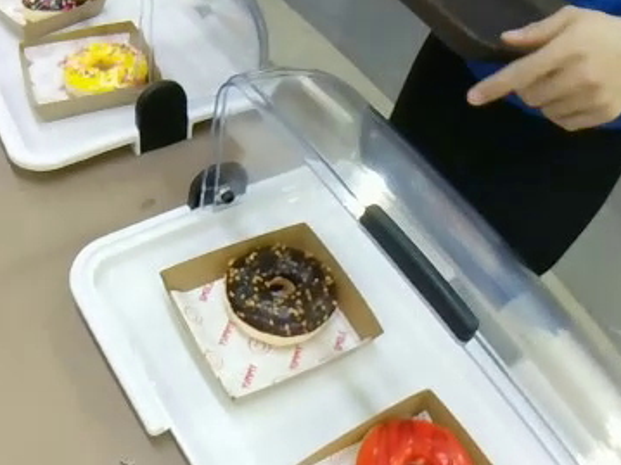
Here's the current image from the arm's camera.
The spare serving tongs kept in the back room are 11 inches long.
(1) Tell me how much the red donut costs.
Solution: I can't tell the red donut's price from the photo.
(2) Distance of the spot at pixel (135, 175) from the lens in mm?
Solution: 605
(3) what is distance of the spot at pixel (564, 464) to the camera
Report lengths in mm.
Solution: 287
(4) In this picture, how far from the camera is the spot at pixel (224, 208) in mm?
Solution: 567
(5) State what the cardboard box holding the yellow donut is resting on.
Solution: The box with the yellow donut is resting on a white tray.
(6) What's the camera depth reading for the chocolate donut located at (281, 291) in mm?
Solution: 520
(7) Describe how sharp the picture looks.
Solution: The picture is slightly soft, with fine details a little blurred.
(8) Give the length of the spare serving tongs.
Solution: The spare serving tongs are 11 inches long.
